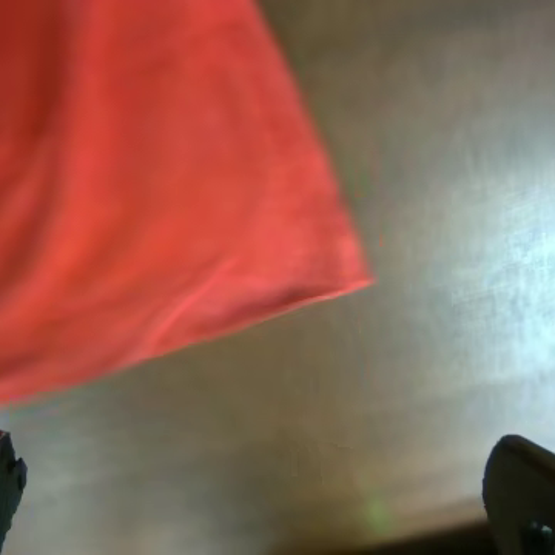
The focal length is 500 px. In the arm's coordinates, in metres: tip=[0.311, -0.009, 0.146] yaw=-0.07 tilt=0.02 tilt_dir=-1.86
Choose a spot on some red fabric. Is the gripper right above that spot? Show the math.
Red fabric: at (51, 205)
Going straight down, the gripper lands at: (255, 204)
Offset right in the image ≈ -0.097 m
Offset up in the image ≈ -0.002 m
Image right, in the arm's axes = (cos(yaw), sin(yaw)) = (cos(-0.07), sin(-0.07)) = (0.998, -0.070)
Image up, in the arm's axes = (-sin(yaw), cos(yaw)) = (0.070, 0.998)
Move = offset right * image right + offset up * image up = -0.097 * (0.998, -0.070) + (-0.002) * (0.070, 0.998) = (-0.097, 0.005) m
New position = tip + move = (0.311, -0.009) + (-0.097, 0.005) = (0.214, -0.004) m
Length of the move = sqrt((-0.097)^2 + 0.005^2) = 0.097 m
Lined up (within 0.02 m)? 0.097 >= 0.02, so no
